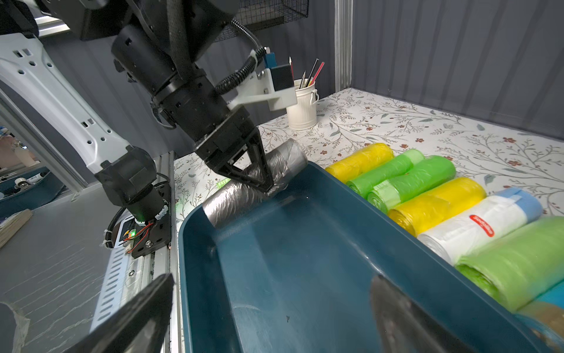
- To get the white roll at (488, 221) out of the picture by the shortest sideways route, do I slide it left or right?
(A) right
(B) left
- (A) right
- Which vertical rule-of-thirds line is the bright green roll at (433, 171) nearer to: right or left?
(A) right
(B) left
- (A) right
